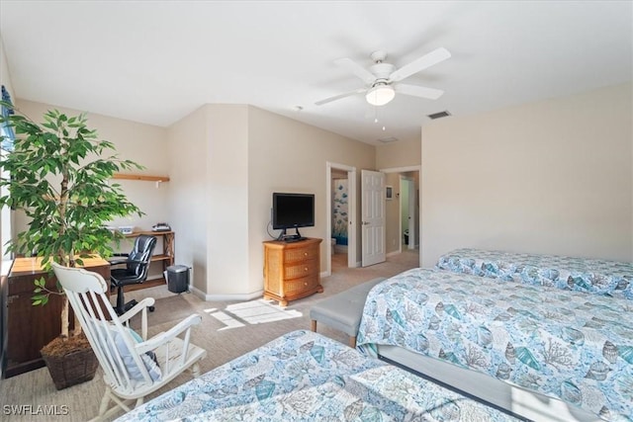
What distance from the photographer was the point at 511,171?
3787 millimetres

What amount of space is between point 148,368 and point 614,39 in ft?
13.7

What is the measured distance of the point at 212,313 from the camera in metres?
3.25

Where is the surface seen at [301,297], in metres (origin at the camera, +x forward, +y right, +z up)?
(3.75, -0.21, -1.21)

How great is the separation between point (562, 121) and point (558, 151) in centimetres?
38

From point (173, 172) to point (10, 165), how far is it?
9.67 feet

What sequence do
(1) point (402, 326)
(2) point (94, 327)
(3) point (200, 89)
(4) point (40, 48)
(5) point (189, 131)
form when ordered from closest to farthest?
(2) point (94, 327) → (1) point (402, 326) → (4) point (40, 48) → (3) point (200, 89) → (5) point (189, 131)

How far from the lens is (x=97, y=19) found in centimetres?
200

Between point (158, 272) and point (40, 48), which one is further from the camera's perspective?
point (158, 272)

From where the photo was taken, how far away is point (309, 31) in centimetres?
213

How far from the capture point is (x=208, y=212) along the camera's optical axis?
3.68 m

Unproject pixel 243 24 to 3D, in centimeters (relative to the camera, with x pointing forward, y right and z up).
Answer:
(205, -55, 142)

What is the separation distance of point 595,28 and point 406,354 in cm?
288

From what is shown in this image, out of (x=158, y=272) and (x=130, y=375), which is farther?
(x=158, y=272)

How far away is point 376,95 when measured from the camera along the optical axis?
97.4 inches

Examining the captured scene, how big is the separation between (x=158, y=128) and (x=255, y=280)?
10.4ft

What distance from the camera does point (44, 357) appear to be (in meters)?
1.86

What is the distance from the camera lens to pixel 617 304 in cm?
173

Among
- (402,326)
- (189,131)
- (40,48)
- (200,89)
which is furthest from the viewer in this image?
(189,131)

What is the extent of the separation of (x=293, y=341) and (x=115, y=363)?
97cm

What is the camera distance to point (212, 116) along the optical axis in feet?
12.0

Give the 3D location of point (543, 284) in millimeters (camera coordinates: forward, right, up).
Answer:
(2561, 2154, -694)
